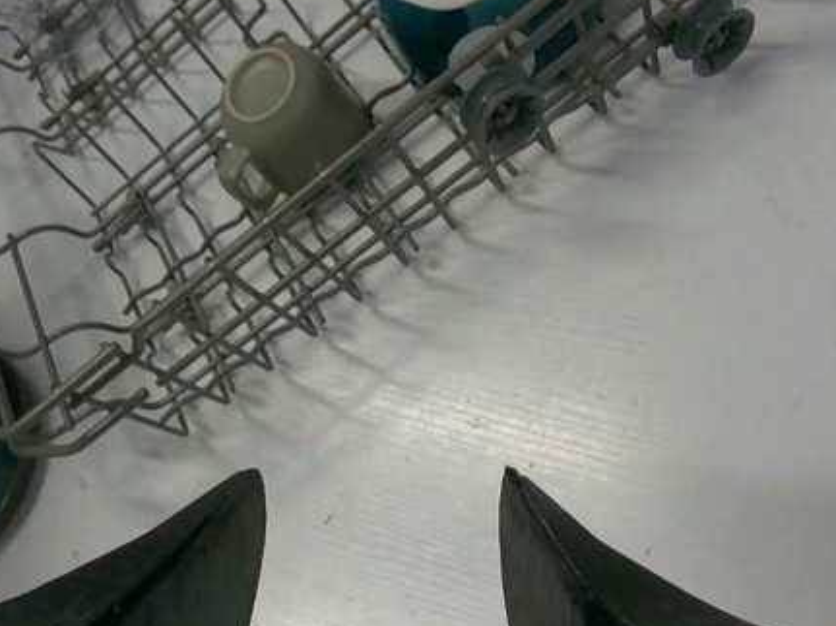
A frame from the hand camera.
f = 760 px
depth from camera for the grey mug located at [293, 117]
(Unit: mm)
362
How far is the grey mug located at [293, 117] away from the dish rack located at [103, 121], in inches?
8.6
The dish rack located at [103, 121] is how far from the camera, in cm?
51.2
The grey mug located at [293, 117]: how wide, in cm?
7.5
